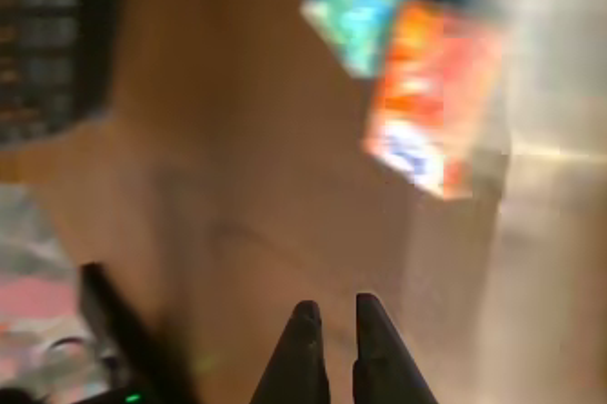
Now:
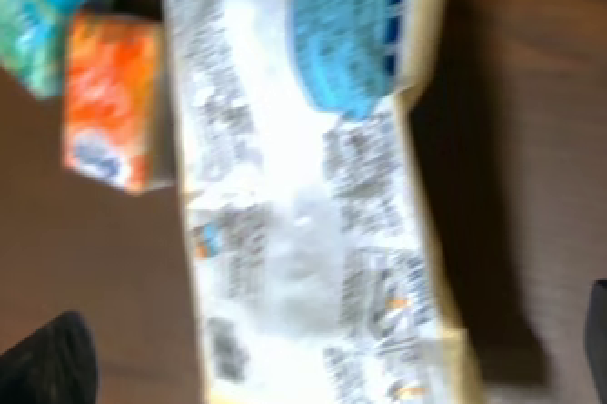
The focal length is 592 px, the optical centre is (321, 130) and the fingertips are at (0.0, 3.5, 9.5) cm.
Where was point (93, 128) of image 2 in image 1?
[409, 121]
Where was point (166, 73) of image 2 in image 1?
[506, 86]
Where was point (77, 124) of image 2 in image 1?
[390, 113]
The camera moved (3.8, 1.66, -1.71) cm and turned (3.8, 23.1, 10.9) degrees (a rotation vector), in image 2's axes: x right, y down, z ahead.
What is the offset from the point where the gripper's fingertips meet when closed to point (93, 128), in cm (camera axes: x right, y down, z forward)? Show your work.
Same point in image 1: (409, 121)
Lens distortion: small
Without the rotation = (409, 121) rotated by (-3.8, -23.1, -10.9) degrees = (168, 167)
Disparity in x = 168 − 93 = 75 px
Pixels from centre = 168 − 321 = -153 px
Depth = (focal length × move right − pixels from centre × move ahead) / disparity = (592 × 3.8 − (-153) × (-1.71)) / 75 = (2249.6 − 261.63) / 75 = 1987.97 / 75 = 26.5 cm
Right of the camera = (x − centre x) × depth / focal length = (93 − 321) × 26.5 / 592 = -10.2 cm
Down from the camera = (y − centre y) × depth / focal length = (128 − 130) × 26.5 / 592 = -0.1 cm
Offset = (right, down, depth) − fingertips = (-10.2, -0.1, 26.5) − (0.0, 3.5, 9.5) = (-10.2, -3.6, 17.0) cm
Between the fingers? no
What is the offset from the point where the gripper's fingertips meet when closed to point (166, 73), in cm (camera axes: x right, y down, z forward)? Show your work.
Same point in image 1: (506, 86)
Lens distortion: small
Without the rotation = (506, 86) rotated by (-3.8, -23.1, -10.9) degrees = (255, 116)
Disparity in x = 255 − 166 = 89 px
Pixels from centre = 255 − 321 = -66 px
Depth = (focal length × move right − pixels from centre × move ahead) / disparity = (592 × 3.8 − (-66) × (-1.71)) / 89 = (2249.6 − 112.86) / 89 = 2136.74 / 89 = 24.0 cm
Right of the camera = (x − centre x) × depth / focal length = (166 − 321) × 24.0 / 592 = -6.3 cm
Down from the camera = (y − centre y) × depth / focal length = (73 − 130) × 24.0 / 592 = -2.3 cm
Offset = (right, down, depth) − fingertips = (-6.3, -2.3, 24.0) − (0.0, 3.5, 9.5) = (-6.3, -5.8, 14.5) cm
Between the fingers? no
